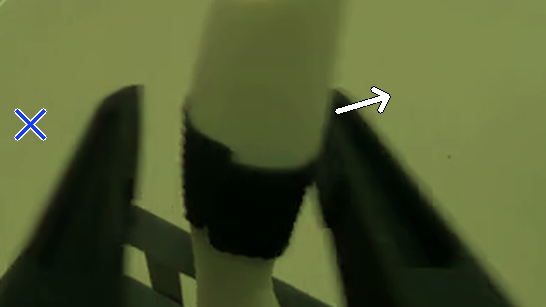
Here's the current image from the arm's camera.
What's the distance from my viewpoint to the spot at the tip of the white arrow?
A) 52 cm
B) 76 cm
A)
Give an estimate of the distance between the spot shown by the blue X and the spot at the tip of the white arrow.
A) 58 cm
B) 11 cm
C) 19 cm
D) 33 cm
D)
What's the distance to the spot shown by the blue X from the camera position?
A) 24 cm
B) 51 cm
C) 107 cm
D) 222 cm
B)
